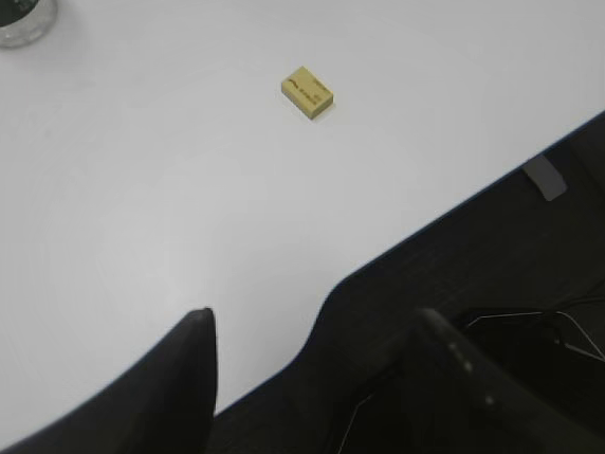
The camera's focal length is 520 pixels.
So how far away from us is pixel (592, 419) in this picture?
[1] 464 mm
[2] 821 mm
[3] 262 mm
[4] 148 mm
1

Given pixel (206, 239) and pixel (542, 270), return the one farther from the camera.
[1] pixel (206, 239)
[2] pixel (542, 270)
2

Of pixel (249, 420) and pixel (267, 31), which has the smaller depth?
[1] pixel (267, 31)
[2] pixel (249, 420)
1

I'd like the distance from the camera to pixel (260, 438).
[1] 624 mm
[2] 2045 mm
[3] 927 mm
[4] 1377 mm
3

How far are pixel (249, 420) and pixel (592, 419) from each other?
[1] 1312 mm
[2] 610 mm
2

